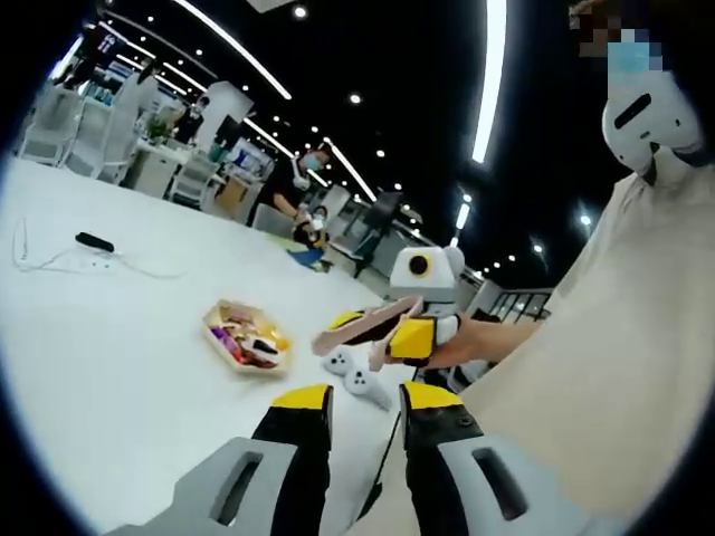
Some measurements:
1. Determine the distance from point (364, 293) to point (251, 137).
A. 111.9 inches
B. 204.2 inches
B
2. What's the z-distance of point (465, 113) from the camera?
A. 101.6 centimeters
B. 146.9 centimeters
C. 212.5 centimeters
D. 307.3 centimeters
C
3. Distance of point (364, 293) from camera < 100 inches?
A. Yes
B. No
A
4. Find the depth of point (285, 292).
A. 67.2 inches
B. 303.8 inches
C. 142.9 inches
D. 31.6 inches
D
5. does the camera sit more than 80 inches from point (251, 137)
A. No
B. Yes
B
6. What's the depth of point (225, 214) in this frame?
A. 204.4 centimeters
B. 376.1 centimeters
B
